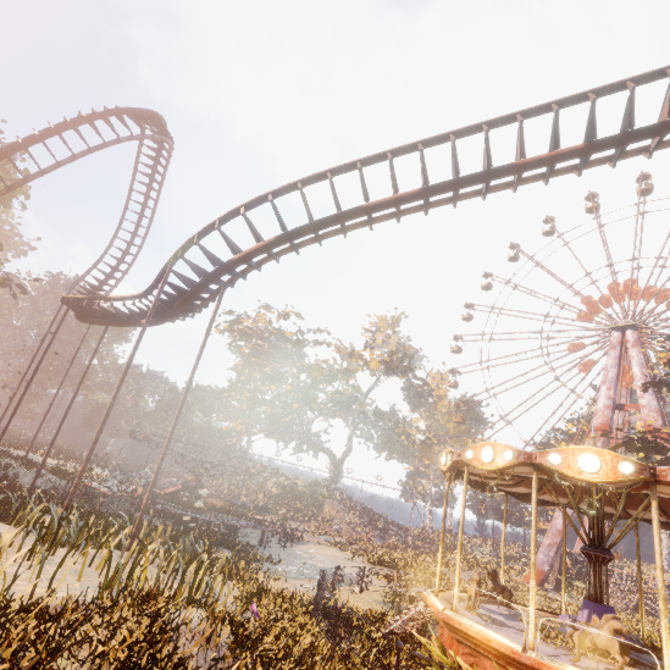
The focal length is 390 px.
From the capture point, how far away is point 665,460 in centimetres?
2451

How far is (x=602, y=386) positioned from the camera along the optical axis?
4209cm

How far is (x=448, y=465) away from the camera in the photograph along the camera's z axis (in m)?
10.8

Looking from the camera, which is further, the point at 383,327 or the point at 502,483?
the point at 383,327

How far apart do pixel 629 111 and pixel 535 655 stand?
42.5ft

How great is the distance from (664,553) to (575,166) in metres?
90.3

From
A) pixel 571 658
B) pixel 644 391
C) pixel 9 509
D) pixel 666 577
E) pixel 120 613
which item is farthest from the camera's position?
pixel 666 577

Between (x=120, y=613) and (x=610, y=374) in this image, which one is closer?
(x=120, y=613)

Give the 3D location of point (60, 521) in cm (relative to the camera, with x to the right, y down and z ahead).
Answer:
(-613, 416, 832)

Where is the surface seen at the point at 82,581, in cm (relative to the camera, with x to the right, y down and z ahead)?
(-503, 490, 743)

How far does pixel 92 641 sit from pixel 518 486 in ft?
37.7

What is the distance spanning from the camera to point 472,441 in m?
52.8

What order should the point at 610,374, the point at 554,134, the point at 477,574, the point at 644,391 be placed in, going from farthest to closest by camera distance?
the point at 610,374 → the point at 644,391 → the point at 554,134 → the point at 477,574

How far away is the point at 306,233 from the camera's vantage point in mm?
12176

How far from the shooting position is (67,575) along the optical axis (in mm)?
7455

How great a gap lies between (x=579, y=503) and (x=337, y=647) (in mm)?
8519

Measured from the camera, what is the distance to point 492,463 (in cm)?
919

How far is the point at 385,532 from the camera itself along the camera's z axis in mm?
52860

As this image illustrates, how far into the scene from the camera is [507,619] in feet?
34.8

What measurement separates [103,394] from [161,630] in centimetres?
8290

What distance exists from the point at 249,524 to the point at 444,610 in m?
14.7

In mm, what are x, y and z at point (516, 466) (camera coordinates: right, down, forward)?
(3951, 2895, 8761)

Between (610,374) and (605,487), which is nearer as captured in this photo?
(605,487)
